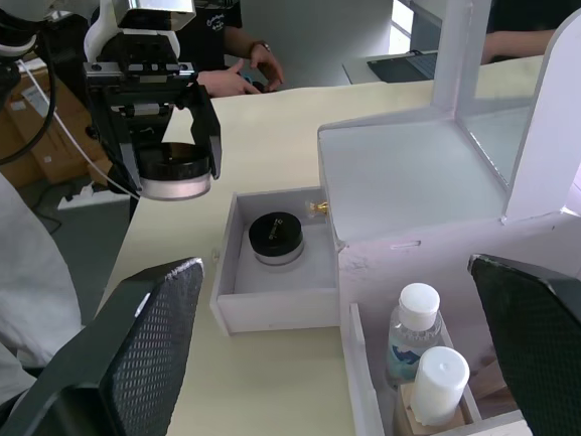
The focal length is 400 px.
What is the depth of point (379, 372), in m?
0.301
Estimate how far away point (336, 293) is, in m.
0.306
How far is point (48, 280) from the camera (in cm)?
95.0
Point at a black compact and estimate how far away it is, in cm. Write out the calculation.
Location: (275, 234)
Edge pixels: (271, 212), (281, 265)
Apparent span = √((281 - 271)² + (265 - 212)²) = 54 px
Physical span ≈ 5.5 cm
Distance from the camera = focal length · physical span / apparent span = 400 · 5.5 / 54 = 40.7 cm
